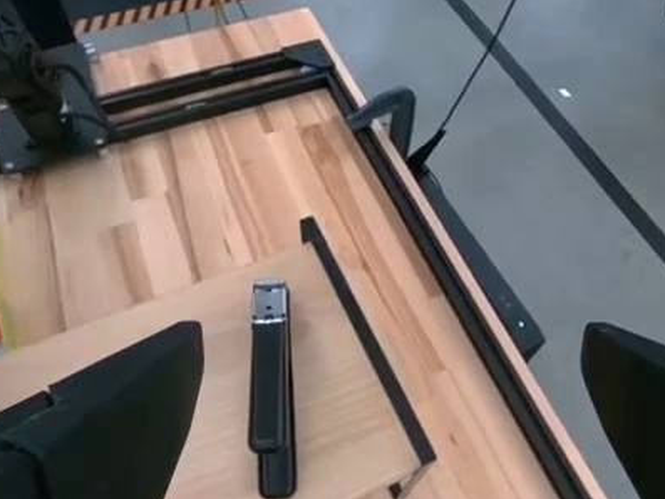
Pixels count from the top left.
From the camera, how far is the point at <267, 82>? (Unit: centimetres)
Its depth is about 76.6 centimeters.

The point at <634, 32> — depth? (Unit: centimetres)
About 228.7 centimeters from the camera.

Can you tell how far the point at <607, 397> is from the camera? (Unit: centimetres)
9.6 centimeters.

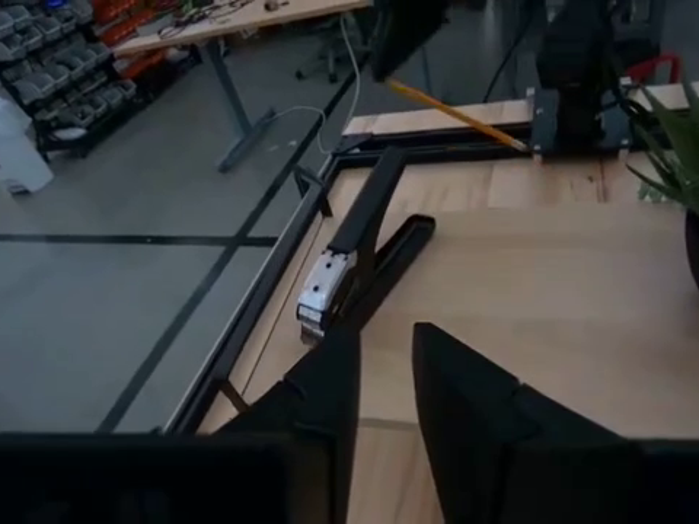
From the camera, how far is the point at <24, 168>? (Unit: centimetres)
Its depth is about 337.1 centimeters.

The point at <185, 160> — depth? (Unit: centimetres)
About 319.7 centimeters from the camera.

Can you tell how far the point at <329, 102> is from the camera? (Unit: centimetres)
332.0 centimeters.

